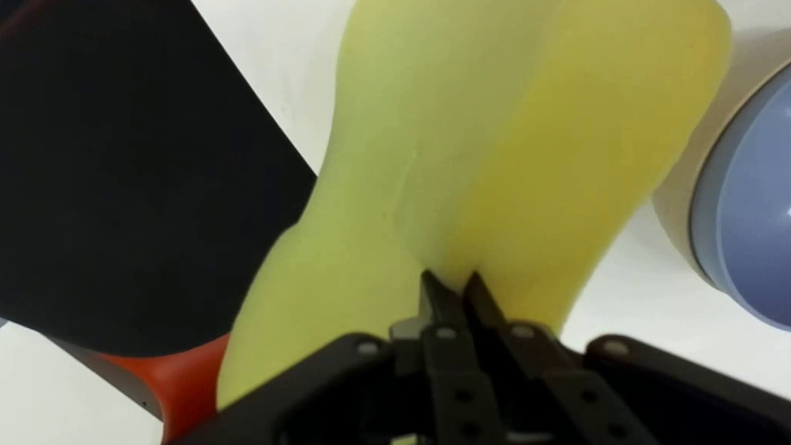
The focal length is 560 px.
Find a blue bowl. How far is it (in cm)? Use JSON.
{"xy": [785, 191], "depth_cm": 34.1}
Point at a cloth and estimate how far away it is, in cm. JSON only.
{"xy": [597, 136], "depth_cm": 14.9}
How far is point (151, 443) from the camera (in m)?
0.839
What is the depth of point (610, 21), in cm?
13.8
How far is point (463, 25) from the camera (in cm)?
16.7
